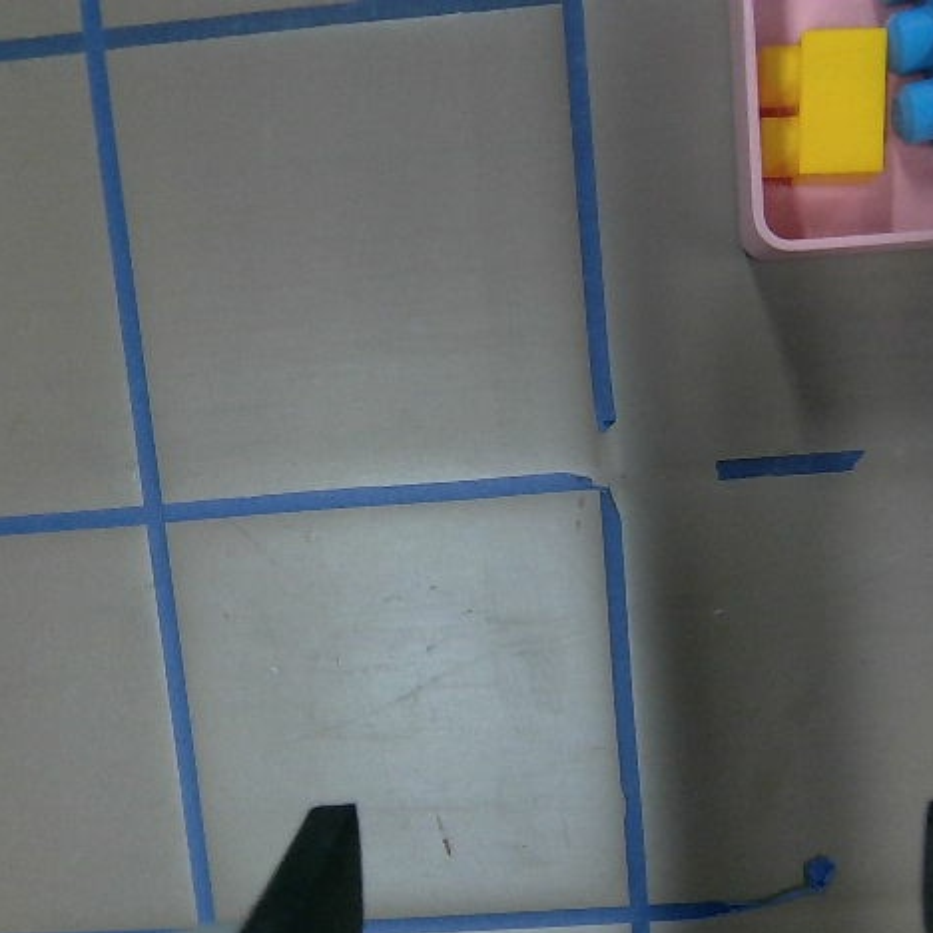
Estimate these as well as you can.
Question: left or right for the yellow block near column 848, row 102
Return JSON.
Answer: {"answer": "right"}

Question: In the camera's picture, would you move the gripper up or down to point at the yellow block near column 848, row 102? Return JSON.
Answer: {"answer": "up"}

